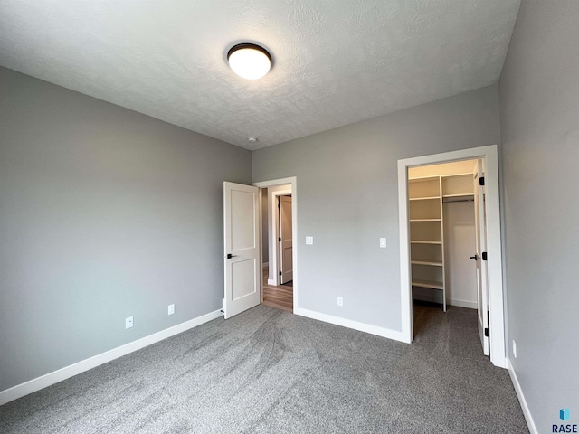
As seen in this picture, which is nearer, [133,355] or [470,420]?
[470,420]

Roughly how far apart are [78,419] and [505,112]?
414 cm

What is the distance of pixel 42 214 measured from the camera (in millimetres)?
2057

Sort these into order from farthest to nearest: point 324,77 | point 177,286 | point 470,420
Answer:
point 177,286 > point 324,77 > point 470,420

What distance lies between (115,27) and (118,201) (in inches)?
63.7

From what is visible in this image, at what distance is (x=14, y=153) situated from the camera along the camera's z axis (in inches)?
76.0

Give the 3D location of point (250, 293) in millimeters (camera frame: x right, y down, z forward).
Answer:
(-652, 1267, 3869)

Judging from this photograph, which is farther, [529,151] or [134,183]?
[134,183]

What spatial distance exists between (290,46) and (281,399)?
2706mm

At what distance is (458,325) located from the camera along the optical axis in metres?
3.03

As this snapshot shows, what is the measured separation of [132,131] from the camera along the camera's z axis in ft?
8.74

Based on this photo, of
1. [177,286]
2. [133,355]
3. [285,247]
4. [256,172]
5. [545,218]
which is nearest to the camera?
[545,218]

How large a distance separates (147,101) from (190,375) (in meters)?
2.77

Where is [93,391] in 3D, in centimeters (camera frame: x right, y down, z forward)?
(-166, 148, 198)

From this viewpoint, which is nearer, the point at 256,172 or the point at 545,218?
the point at 545,218

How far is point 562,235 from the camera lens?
3.42 feet

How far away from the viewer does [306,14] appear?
148cm

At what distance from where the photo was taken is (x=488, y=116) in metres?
2.27

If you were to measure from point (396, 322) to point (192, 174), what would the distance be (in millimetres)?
3225

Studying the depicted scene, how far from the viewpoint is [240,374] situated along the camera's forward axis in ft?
7.06

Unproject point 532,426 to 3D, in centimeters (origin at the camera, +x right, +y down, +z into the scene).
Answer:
(151, 130, 145)

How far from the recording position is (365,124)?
117 inches

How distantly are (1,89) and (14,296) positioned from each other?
1.67m
